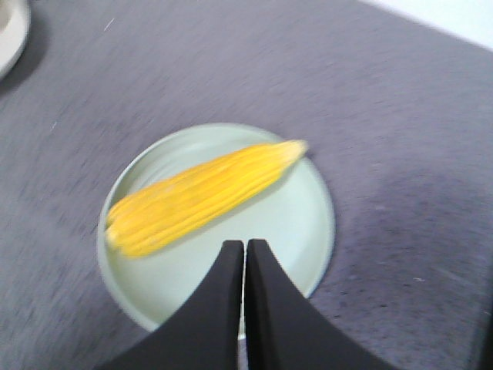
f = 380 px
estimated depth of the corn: 30.0 cm.
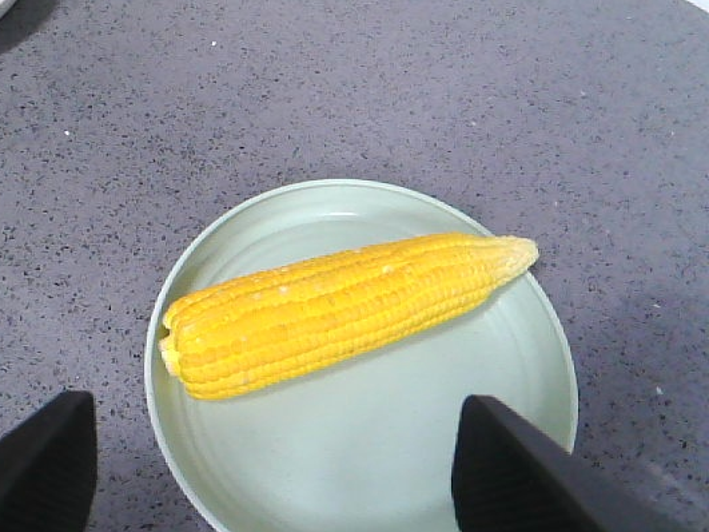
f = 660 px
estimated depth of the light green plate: 28.8 cm.
